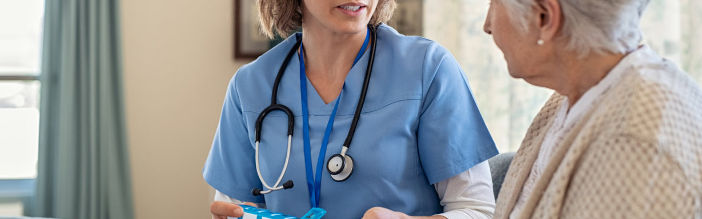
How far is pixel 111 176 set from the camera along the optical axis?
3.66 meters

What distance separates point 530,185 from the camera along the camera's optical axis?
105 centimetres

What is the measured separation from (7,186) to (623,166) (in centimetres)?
338

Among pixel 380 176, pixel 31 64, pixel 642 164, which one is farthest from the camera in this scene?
pixel 31 64

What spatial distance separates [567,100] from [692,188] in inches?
11.5

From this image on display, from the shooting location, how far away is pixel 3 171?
11.8ft

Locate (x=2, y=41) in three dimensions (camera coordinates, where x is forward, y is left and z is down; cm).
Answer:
(352, 161, -31)

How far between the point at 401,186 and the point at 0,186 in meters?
2.72

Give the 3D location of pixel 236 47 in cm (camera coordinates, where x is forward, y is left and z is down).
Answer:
(392, 59, -32)

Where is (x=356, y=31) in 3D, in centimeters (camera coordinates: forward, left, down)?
(154, -1, -16)

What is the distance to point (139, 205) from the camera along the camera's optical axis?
387 centimetres

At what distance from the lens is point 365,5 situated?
5.05 feet

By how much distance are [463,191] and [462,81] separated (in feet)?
0.76

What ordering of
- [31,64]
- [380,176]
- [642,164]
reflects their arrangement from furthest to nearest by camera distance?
[31,64] → [380,176] → [642,164]

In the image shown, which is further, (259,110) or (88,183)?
(88,183)

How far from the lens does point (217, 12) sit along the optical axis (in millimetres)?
3909

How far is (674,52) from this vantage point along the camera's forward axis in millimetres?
2190

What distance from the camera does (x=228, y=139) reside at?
165 centimetres

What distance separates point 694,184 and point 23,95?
3361 mm

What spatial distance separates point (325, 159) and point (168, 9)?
253 cm

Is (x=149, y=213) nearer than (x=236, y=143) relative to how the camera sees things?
No

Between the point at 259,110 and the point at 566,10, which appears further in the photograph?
the point at 259,110

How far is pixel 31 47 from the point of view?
3557mm
